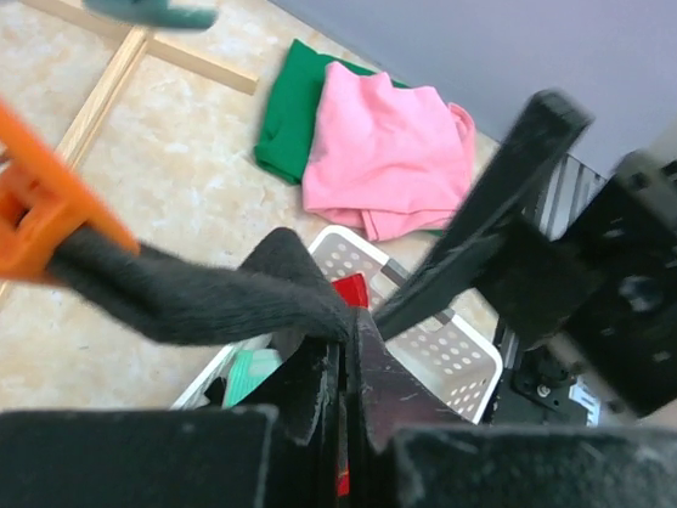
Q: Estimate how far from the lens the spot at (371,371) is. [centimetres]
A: Close to 10 cm.
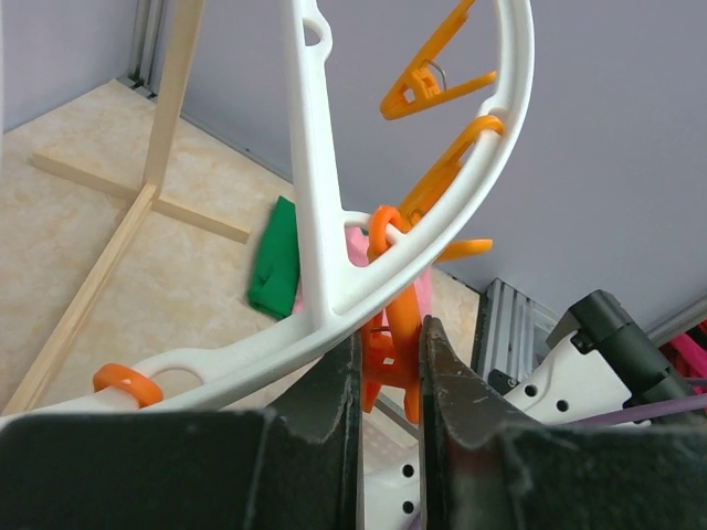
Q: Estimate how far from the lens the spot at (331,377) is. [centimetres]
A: Close to 9 cm.
